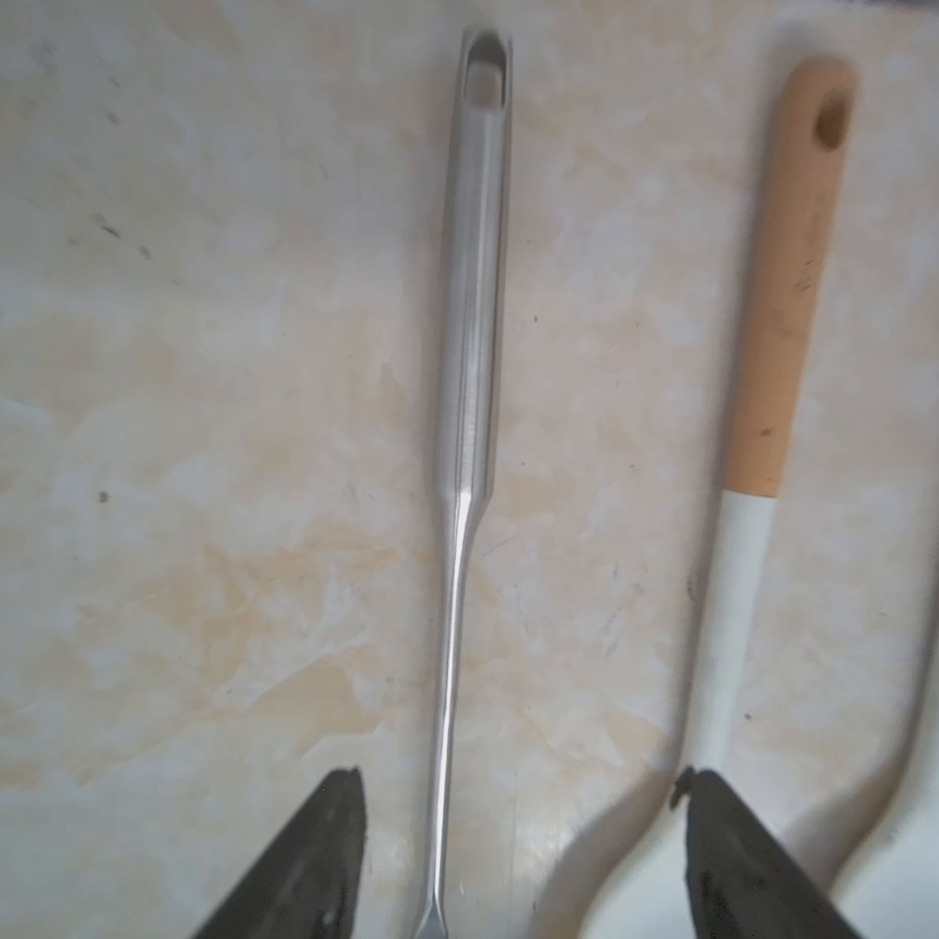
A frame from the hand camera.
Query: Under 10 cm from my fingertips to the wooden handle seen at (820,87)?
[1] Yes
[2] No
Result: [2]
